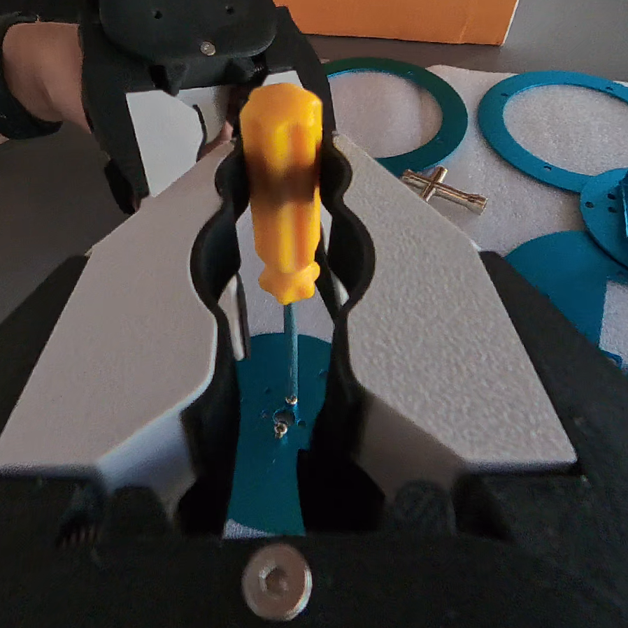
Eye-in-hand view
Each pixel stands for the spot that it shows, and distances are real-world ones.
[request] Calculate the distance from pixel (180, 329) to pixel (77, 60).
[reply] Somewhere around 21.2 cm.
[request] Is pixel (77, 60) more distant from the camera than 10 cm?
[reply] Yes.
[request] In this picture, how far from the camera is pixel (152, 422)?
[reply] It's 7.2 cm away.
